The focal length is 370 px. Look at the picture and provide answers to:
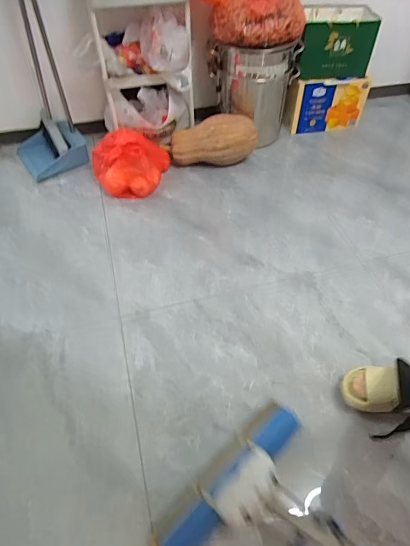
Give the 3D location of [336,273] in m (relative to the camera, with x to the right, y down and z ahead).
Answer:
(0.414, 0.004, 1.147)

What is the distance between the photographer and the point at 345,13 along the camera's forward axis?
1425mm

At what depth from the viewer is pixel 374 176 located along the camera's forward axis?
4.869 ft

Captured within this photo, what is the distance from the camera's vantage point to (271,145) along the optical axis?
5.122 feet

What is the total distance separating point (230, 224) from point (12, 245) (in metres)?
0.704

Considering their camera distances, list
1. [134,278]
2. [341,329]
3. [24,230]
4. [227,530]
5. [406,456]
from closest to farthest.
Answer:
[227,530] < [406,456] < [341,329] < [134,278] < [24,230]

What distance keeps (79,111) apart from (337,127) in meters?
1.054

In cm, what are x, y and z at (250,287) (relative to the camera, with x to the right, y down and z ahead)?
(14.2, 4.5, 111.4)

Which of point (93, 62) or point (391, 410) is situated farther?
point (93, 62)

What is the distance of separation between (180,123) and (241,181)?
326mm

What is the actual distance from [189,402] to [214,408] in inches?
2.46

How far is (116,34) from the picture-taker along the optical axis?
129.0 centimetres

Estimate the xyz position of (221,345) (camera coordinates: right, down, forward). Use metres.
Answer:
(0.048, 0.197, 1.005)

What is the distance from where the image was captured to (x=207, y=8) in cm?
123.1

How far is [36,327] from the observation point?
3.471 ft

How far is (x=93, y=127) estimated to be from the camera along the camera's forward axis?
62.67 inches

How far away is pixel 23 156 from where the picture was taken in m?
1.487

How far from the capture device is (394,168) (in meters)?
1.523

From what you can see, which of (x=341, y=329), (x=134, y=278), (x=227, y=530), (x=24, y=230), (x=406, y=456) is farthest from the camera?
(x=24, y=230)

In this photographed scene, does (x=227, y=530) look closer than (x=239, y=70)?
Yes

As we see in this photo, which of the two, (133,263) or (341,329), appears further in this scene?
(133,263)

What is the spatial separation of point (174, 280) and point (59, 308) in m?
0.334

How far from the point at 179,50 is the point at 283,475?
1264mm
